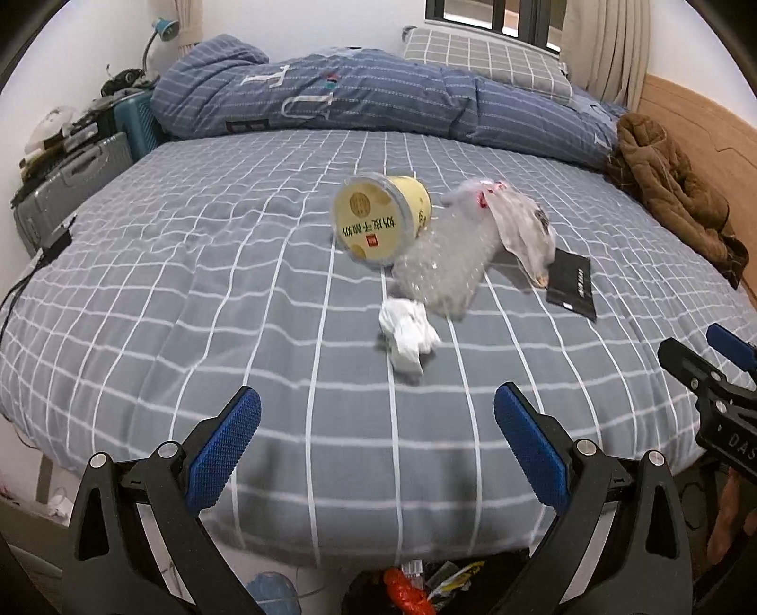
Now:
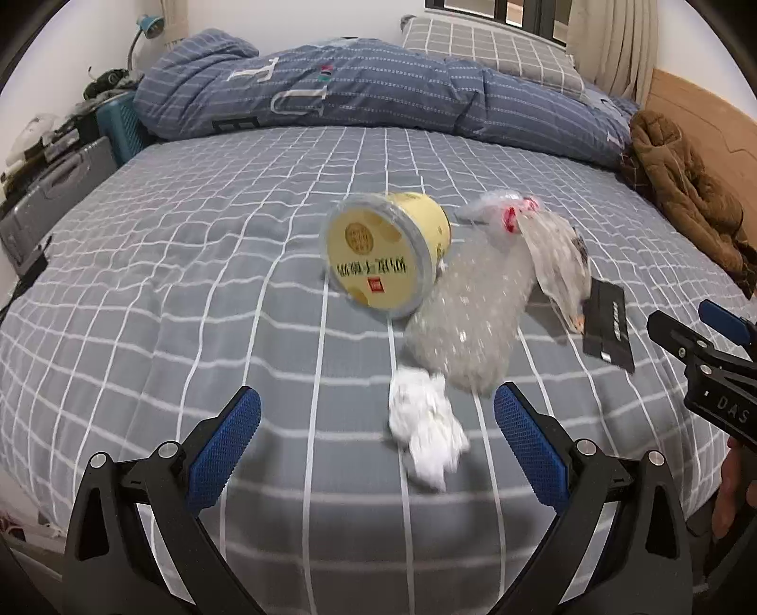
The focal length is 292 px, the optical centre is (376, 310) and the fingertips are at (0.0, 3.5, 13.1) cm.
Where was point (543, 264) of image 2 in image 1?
[507, 229]
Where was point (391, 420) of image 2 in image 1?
[380, 318]
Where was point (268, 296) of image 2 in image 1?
[287, 252]
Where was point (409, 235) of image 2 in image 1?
[396, 199]
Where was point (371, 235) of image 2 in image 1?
[368, 201]
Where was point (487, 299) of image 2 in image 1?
[457, 248]
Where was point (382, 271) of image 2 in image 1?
[377, 228]
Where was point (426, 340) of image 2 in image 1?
[408, 274]
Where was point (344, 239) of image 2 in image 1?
[349, 206]
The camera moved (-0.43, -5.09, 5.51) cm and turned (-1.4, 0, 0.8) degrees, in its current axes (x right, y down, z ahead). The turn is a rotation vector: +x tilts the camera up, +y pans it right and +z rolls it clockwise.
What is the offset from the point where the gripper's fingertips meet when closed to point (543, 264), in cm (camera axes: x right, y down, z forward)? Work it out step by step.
Match in image 1: (507, 229)
Lens distortion: too large to triangulate
Estimated depth ≈ 19.2 cm
Right of the camera ≈ 12.6 cm
Down from the camera ≈ -3.5 cm
Offset = (right, down, depth) − fingertips = (12.6, -3.5, 19.2) − (0.0, 3.5, 13.1) = (12.6, -7.0, 6.1) cm
Would closing now pinch that exact spot? no
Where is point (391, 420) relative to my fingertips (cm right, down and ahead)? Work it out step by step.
Match in image 1: (380, 318)
Lens distortion: small
Without the rotation = (380, 318) rotated by (1.4, 0, -0.8) degrees = (380, 311)
Disparity in y = 311 − 420 = -109 px
Pixels from centre = 311 − 310 = 1 px
Depth = (focal length × move down − pixels from centre × move ahead) / disparity = (292 × (-5.09) − 1 × 5.51) / (-109) = (-1486.28 − 5.51) / (-109) = -1491.79 / (-109) = 13.7 cm
Right of the camera ≈ 0.8 cm
Down from the camera ≈ 5.5 cm
Offset = (right, down, depth) − fingertips = (0.8, 5.5, 13.7) − (0.0, 3.5, 13.1) = (0.8, 2.0, 0.6) cm
Would closing now pinch that exact spot? no
